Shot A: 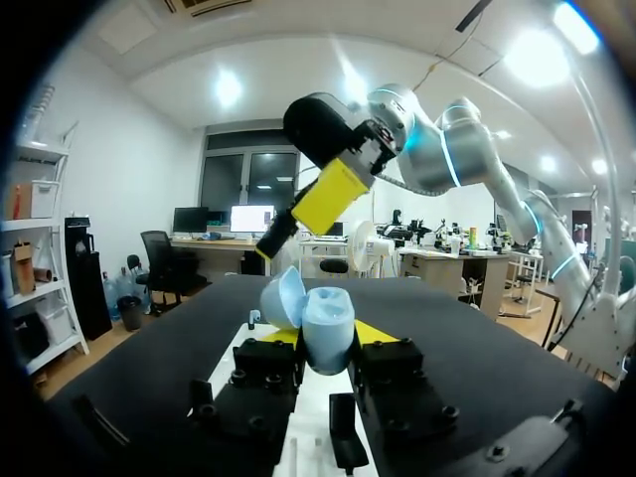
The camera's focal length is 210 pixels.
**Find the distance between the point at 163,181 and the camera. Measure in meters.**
2.05

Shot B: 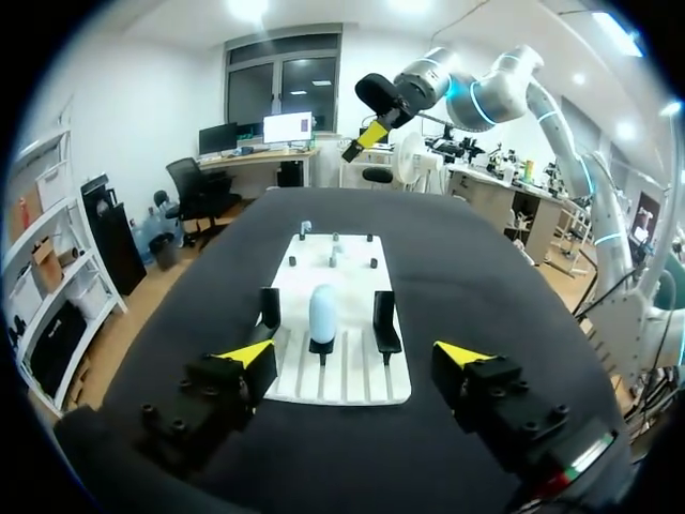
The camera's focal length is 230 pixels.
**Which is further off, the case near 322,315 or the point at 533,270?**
point at 533,270

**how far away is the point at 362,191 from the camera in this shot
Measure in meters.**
0.70

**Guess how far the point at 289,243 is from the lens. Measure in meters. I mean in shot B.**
0.39

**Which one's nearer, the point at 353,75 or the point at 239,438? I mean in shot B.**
point at 239,438

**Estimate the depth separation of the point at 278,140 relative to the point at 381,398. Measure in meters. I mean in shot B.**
1.91

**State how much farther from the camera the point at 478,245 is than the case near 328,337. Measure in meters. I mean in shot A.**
1.52

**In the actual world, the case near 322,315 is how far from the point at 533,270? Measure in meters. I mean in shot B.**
0.42

